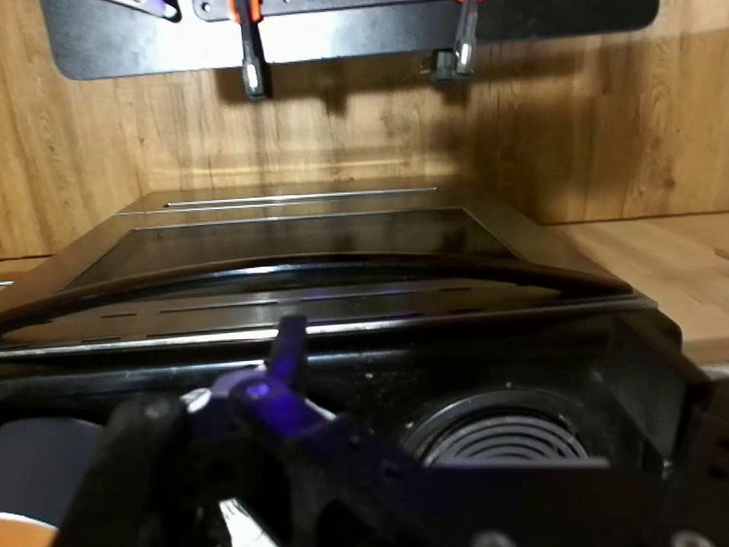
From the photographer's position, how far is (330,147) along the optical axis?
135.5cm

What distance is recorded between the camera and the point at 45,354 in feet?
1.716

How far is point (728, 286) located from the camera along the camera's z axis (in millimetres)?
930

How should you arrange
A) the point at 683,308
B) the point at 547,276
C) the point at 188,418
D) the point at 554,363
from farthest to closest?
the point at 683,308 → the point at 547,276 → the point at 554,363 → the point at 188,418

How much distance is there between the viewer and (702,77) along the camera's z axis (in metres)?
1.335

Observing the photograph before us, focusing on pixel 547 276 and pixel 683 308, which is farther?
pixel 683 308

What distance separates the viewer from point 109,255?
0.837 m

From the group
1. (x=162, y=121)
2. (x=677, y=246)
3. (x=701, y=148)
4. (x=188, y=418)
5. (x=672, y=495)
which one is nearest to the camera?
(x=672, y=495)

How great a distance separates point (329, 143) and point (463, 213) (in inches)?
20.40

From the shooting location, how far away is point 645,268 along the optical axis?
1.039 m

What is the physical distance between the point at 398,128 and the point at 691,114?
0.707m

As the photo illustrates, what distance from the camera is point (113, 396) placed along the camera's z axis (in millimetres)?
503

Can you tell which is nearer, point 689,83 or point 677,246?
point 677,246

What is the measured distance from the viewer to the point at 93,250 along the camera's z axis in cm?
85.7

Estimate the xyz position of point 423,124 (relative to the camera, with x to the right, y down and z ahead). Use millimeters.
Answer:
(140, -359, 1344)

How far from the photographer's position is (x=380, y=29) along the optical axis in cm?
54.7

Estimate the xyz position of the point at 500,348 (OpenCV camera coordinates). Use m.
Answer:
(0.127, 0.070, 0.523)

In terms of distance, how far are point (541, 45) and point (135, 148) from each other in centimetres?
97.5

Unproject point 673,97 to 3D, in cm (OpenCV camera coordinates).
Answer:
(73.6, -41.9, 134.9)

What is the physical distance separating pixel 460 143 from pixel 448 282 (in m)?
0.847

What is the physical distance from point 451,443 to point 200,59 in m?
0.451

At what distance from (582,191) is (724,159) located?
0.356 meters

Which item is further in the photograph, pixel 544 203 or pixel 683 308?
pixel 544 203
